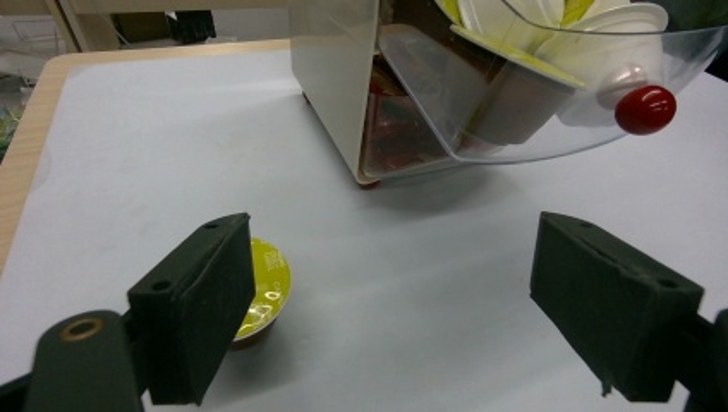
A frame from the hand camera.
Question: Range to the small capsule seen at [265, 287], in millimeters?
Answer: 161 mm.

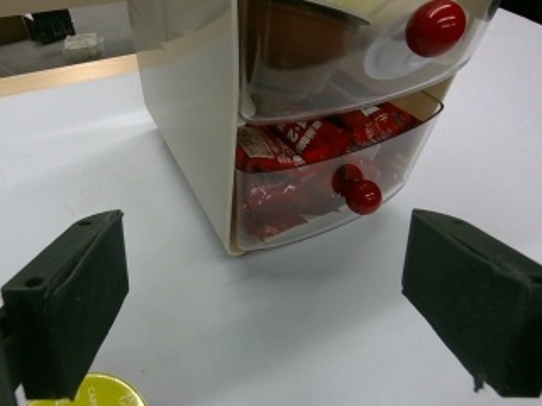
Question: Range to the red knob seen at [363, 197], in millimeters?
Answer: 181 mm.

